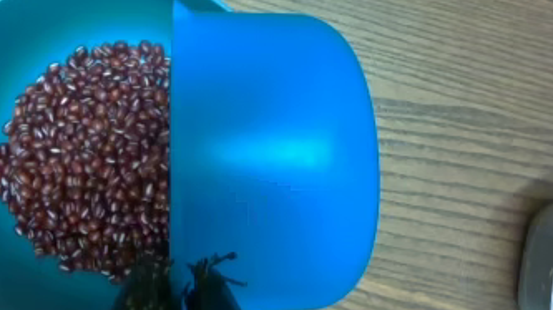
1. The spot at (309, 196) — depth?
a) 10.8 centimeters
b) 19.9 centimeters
a
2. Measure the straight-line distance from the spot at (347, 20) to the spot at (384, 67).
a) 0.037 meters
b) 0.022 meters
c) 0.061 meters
a
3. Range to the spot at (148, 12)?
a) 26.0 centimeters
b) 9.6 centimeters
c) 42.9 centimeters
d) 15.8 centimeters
a
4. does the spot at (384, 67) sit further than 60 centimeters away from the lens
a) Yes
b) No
b
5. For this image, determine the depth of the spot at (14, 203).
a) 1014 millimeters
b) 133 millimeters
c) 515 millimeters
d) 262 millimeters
d
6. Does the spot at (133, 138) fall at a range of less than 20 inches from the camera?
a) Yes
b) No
a
